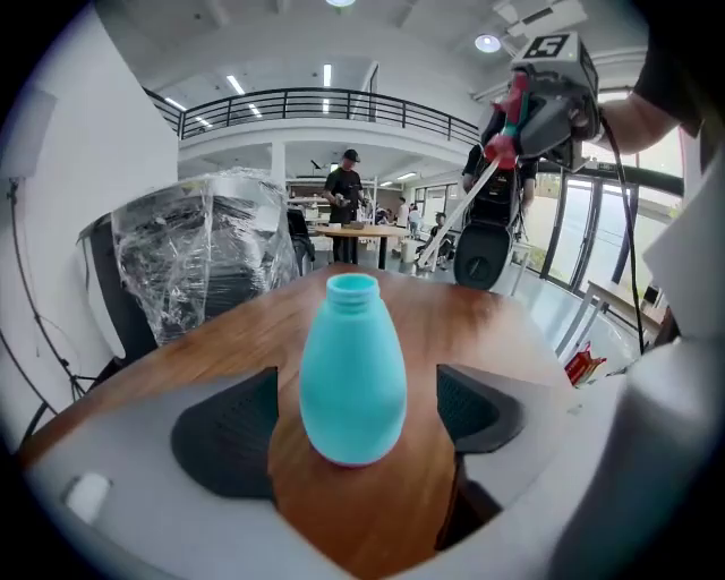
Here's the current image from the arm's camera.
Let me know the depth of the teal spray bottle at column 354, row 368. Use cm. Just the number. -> 5.8
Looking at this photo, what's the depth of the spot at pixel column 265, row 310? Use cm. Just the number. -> 29.8
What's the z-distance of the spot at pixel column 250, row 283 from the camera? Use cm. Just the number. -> 44.8
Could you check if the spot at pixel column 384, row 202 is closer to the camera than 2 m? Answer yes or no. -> No
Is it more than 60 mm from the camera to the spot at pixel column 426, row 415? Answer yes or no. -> Yes
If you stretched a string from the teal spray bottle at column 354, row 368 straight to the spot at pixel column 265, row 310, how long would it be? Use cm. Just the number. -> 29.9
